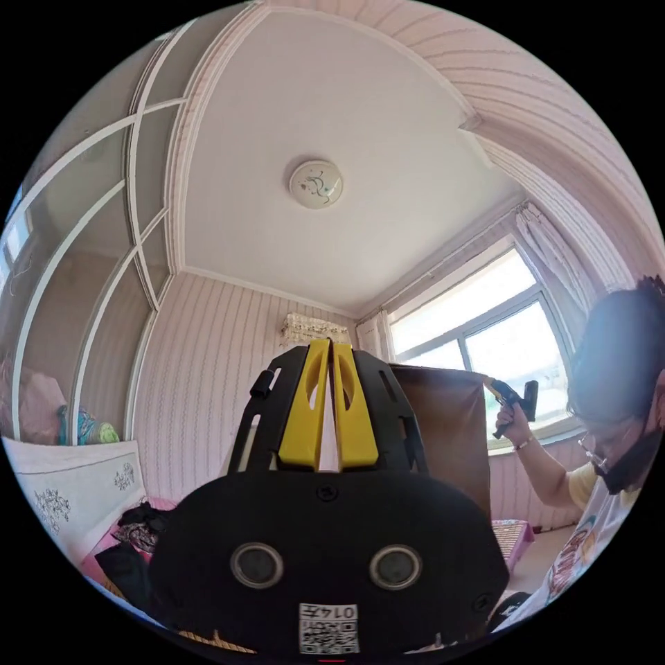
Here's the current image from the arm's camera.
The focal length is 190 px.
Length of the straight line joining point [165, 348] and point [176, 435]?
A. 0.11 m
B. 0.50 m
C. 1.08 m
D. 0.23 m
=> C. 1.08 m
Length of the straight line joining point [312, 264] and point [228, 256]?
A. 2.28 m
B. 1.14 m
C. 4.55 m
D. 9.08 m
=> B. 1.14 m
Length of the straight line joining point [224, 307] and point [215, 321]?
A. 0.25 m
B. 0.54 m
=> A. 0.25 m
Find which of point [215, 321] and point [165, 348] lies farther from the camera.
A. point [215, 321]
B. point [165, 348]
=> A. point [215, 321]
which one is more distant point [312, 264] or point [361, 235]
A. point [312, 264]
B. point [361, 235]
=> A. point [312, 264]
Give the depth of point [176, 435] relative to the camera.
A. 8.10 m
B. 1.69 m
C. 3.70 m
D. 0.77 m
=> B. 1.69 m
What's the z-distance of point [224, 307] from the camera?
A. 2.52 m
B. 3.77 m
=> A. 2.52 m
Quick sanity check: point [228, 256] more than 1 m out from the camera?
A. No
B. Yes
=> B. Yes
